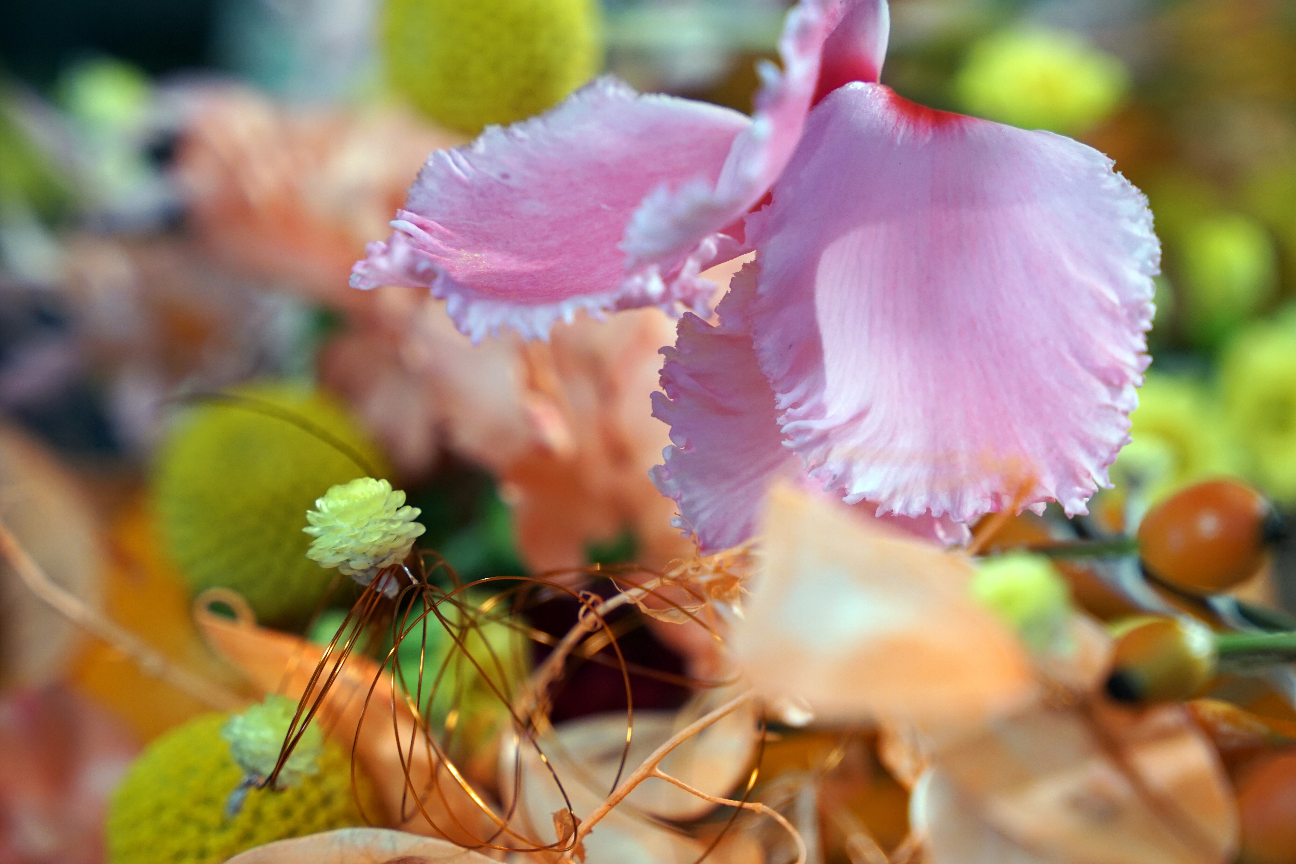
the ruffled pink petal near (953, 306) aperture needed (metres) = 0.04
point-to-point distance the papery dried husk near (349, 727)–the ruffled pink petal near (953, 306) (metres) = 0.08
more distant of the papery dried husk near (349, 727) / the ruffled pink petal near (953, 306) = papery dried husk
